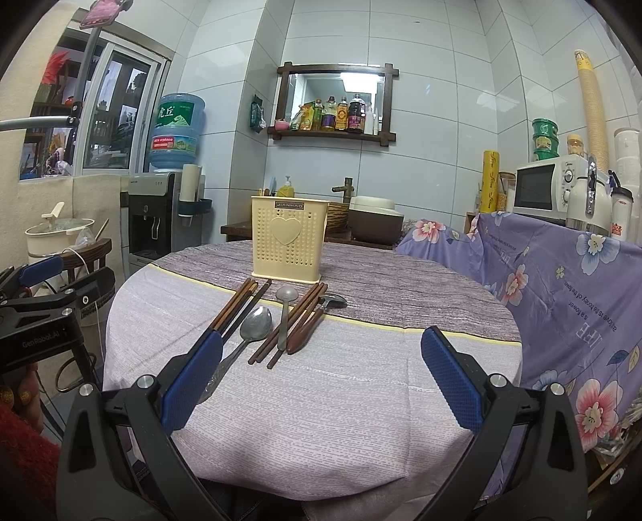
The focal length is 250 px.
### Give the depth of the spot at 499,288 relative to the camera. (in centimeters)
78.3 cm.

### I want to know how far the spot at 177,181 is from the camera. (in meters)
0.920 m.

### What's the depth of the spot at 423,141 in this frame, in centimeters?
125.8 cm.

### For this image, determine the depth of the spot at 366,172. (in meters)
1.369 m.

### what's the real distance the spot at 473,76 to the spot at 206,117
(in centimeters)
168.6 cm.

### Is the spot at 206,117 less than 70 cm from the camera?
No.

